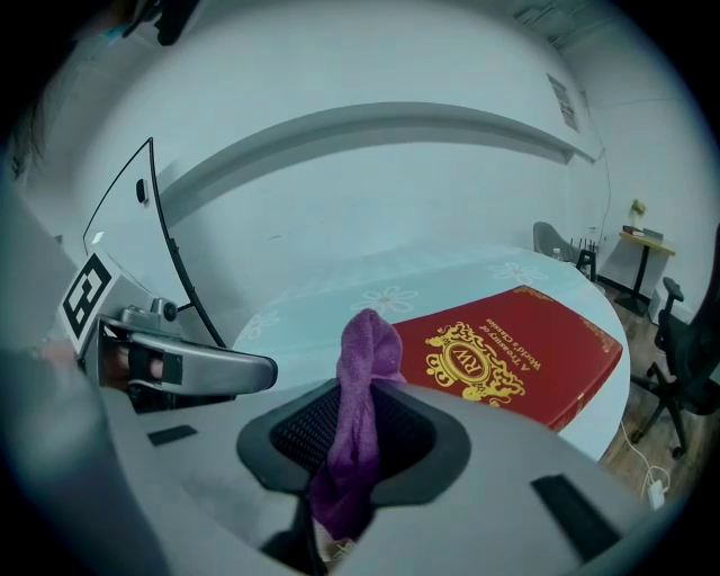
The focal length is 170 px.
Need the farther of the purple cloth @ (362, 384) and point (422, 419) from the camera. Tell me briefly. -> the purple cloth @ (362, 384)
point (252, 208) vs point (363, 298), which is further away
Answer in a sentence. -> It's point (252, 208).
Who's farther from the camera here, point (262, 383) or point (398, 209)? Answer in a sentence. -> The farther one is point (398, 209).
Please tell me the depth of point (316, 145) as seen from the camera. Give it in centimeters. Answer in a sentence. -> I'd say 67.2cm.
What is the true 3D distance from point (422, 419) to the purple cloth @ (362, 384) (centimeters)? Tell me briefly. -> Straight line: 4.7cm.
Roughly how far is point (252, 208) from point (398, 209) in the actual scene (centimeters)? Tell me briefly. -> Roughly 77.3cm in a straight line.
